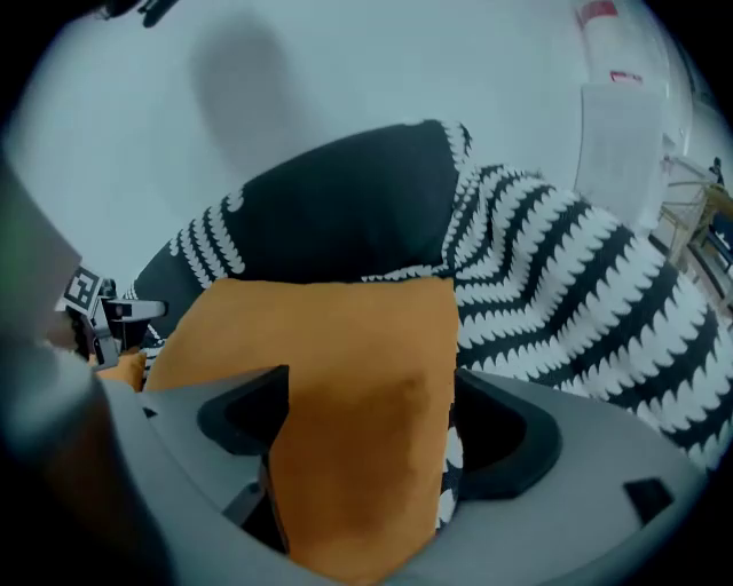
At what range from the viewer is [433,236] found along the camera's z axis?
0.367 metres

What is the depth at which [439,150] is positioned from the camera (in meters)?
0.278

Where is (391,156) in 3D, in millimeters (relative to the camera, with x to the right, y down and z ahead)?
(42, -248, 278)

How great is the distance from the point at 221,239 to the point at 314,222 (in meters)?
0.211

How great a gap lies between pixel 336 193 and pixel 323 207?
0.036 m

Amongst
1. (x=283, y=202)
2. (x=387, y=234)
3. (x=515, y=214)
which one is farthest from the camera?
(x=387, y=234)

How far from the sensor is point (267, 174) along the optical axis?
0.268 meters

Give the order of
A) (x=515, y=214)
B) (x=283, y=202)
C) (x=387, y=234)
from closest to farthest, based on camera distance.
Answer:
(x=515, y=214), (x=283, y=202), (x=387, y=234)

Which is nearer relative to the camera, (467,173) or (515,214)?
(515,214)

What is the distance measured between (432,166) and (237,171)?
451 millimetres

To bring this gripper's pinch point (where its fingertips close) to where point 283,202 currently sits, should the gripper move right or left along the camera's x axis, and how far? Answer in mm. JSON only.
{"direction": "left", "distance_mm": 155}

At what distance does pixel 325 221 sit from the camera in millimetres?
327

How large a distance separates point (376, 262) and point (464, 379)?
1.075ft

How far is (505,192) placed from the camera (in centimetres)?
23.6

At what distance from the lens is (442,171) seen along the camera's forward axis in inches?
11.73

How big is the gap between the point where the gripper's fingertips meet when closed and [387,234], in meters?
0.311

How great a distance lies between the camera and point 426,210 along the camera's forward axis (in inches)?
13.31

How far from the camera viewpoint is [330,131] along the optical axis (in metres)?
0.301

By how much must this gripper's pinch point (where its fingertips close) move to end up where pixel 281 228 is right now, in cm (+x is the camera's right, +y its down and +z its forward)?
(-16.8, -17.3, 20.9)

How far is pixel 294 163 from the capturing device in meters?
0.265

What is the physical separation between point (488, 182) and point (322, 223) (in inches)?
13.29

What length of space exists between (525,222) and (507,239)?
4.5 centimetres

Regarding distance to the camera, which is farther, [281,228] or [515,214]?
[281,228]

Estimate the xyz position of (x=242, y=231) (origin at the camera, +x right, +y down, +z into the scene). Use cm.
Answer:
(-25.8, -11.6, 30.0)

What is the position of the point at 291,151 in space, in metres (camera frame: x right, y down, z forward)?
(-0.177, -0.314, 0.317)

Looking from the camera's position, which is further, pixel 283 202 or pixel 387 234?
pixel 387 234
